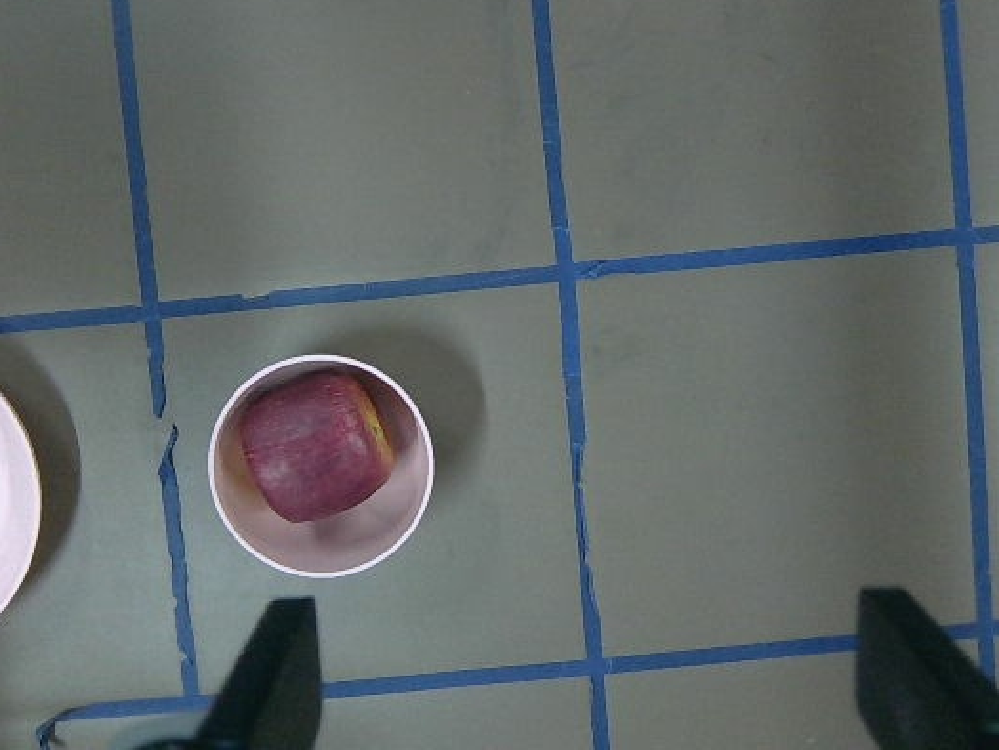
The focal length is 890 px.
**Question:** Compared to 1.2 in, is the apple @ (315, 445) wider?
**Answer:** yes

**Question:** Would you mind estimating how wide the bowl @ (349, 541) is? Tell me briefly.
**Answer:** About 4.7 in.

